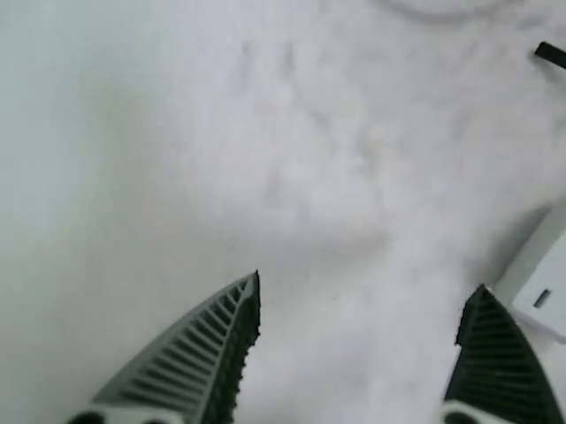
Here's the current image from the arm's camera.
Q: How far is the point at (302, 102) from me, looking through this camera?
A: 17.7 cm
Q: How much distance separates the camera from the point at (298, 351)?
A: 16.5 cm
Q: The point at (2, 170) — depth?
A: 21.2 cm
